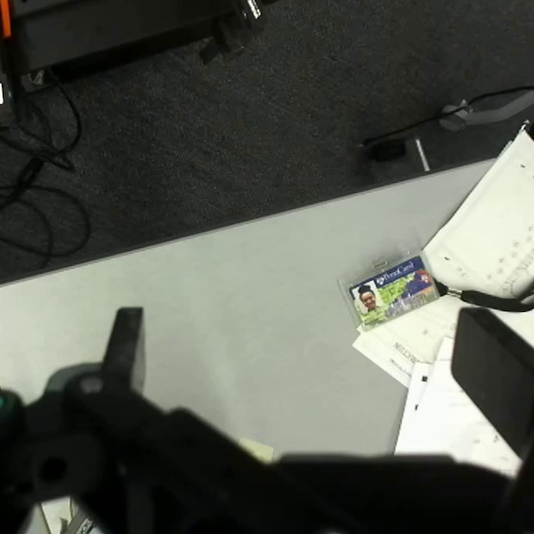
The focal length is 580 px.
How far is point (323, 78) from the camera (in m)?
1.272
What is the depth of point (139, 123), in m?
1.226
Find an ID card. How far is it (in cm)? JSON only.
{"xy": [394, 291], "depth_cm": 63.0}
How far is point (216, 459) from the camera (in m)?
0.088
